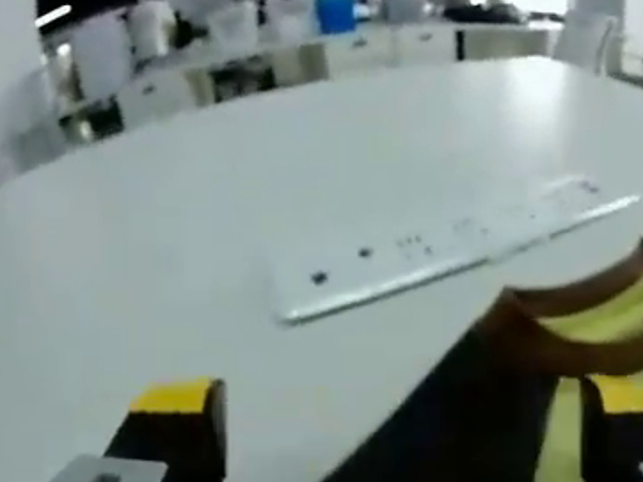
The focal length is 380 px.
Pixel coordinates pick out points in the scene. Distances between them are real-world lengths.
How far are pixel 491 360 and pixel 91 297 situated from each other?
279 mm

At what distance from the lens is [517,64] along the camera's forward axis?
27.74 inches

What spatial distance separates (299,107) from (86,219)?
14.23 inches

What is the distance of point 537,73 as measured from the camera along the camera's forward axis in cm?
62.0

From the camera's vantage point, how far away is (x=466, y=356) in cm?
15.3

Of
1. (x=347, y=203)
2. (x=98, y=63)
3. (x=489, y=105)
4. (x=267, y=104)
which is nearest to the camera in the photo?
(x=347, y=203)

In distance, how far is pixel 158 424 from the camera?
85mm

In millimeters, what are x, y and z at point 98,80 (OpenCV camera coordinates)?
(-1254, -813, 1653)

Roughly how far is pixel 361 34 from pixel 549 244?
6.381 feet

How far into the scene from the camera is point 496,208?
25.8 centimetres

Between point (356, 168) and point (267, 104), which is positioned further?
point (267, 104)

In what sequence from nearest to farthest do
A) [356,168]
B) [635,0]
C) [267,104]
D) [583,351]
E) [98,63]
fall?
[583,351]
[356,168]
[267,104]
[98,63]
[635,0]

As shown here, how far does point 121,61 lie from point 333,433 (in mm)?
2125

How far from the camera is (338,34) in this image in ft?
6.216

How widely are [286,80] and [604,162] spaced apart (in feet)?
14.019

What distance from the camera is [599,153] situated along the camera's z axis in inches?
12.13

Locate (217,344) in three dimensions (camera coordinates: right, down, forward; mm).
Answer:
(-60, 57, 201)

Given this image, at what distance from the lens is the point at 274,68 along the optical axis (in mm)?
4175

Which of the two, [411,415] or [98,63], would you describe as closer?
[411,415]

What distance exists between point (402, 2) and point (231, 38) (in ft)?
8.304

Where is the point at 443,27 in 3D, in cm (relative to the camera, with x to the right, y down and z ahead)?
(66.6, -126.0, 188.6)

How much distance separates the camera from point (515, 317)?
15.2 centimetres

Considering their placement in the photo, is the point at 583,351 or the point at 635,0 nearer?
the point at 583,351
